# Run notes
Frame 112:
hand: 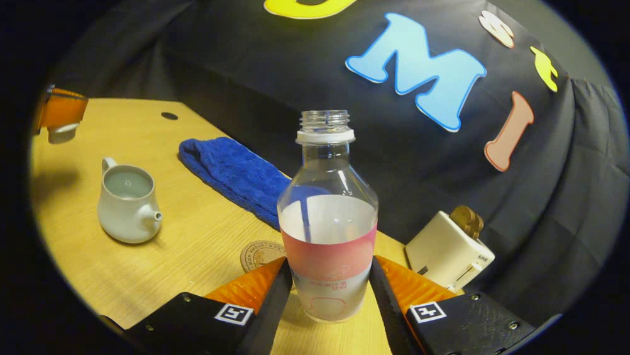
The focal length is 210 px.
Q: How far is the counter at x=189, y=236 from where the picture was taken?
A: 20.4 cm
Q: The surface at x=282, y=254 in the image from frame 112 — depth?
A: 25.9 cm
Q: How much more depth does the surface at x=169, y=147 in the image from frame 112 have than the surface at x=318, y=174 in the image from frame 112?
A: 26.4 cm
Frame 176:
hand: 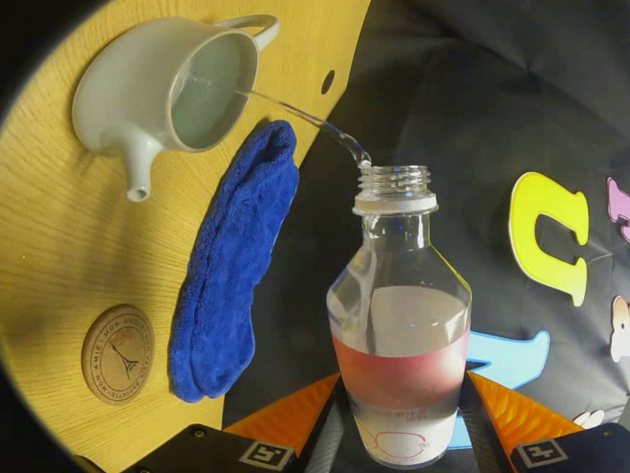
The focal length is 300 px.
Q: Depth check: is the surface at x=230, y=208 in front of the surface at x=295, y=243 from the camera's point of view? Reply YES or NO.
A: YES
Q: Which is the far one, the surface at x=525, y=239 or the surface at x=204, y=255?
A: the surface at x=525, y=239
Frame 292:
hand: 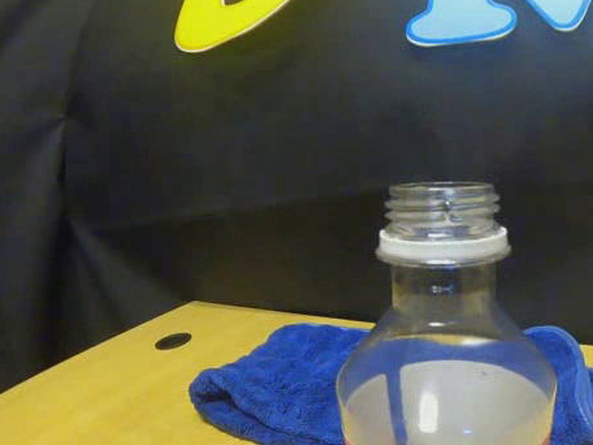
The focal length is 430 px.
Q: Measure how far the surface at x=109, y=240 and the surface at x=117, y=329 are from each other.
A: 26.6 cm
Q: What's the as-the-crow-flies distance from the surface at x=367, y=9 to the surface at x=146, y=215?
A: 54.8 cm
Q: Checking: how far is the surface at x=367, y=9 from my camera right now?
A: 45.1 cm
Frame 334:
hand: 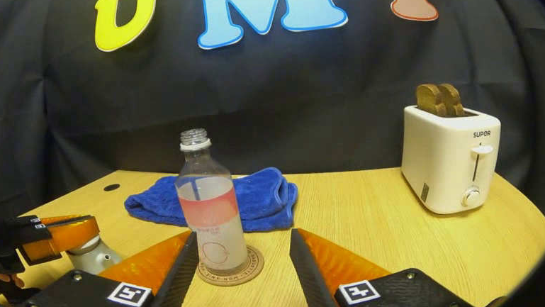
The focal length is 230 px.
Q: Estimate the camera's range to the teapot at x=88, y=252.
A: 17.8 cm
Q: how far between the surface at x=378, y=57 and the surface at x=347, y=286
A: 49.4 cm
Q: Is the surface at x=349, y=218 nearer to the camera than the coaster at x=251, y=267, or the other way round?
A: the coaster at x=251, y=267
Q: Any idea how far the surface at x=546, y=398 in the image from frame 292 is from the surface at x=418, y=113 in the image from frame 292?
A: 40.1 cm
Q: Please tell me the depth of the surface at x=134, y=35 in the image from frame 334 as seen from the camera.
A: 47.7 cm
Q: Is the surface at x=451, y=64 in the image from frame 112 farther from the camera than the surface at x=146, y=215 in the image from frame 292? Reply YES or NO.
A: NO
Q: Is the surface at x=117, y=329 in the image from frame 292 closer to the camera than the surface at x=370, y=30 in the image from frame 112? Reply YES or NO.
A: NO
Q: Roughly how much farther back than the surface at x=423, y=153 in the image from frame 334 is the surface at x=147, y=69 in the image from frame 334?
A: 21.7 cm
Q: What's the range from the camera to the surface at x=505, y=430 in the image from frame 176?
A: 6.2 cm
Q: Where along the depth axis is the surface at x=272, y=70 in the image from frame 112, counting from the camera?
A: 49.5 cm
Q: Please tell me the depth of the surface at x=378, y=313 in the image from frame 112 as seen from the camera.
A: 21.4 cm
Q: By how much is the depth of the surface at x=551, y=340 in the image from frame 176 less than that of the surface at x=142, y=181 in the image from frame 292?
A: 31.9 cm
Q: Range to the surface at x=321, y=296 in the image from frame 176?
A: 49.4 cm
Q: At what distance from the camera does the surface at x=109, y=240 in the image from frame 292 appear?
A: 90.7 cm
